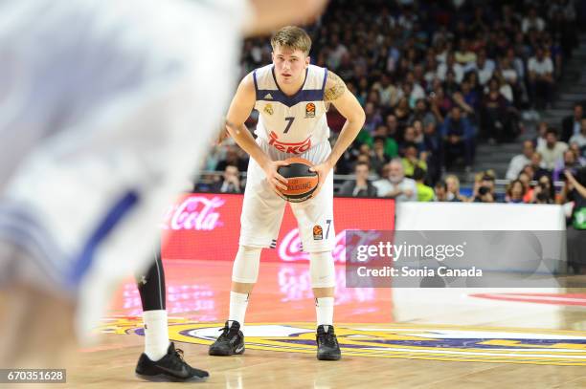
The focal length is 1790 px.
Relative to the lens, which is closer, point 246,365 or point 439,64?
point 246,365

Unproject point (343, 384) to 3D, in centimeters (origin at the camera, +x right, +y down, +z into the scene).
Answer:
(27, 101, 948)

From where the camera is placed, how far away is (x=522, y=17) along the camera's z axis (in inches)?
1507

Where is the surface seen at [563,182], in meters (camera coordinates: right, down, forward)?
(3.97, -0.18, 26.21)

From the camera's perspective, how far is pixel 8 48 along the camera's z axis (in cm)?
227

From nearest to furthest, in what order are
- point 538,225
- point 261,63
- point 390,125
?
point 538,225
point 390,125
point 261,63

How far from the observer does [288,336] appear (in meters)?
12.7

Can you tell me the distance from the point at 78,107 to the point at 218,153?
2966 centimetres

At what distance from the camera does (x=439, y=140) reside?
32.8 metres

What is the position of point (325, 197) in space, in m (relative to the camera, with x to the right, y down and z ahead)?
(0.21, 0.02, 11.85)

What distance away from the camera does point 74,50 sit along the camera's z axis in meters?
2.24

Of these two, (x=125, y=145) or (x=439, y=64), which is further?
(x=439, y=64)

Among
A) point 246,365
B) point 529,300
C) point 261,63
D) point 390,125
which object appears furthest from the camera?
point 261,63

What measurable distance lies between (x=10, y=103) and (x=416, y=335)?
10.9 metres

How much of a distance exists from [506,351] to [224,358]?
1.99 m

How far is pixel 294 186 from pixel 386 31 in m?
29.3

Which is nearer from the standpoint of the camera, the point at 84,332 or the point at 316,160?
the point at 84,332

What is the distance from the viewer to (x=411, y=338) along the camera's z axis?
41.8 ft

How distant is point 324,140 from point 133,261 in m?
9.91

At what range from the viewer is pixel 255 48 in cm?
3945

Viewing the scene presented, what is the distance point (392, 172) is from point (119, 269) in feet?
77.1

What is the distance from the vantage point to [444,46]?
123 ft

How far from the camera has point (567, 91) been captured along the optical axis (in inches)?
1476
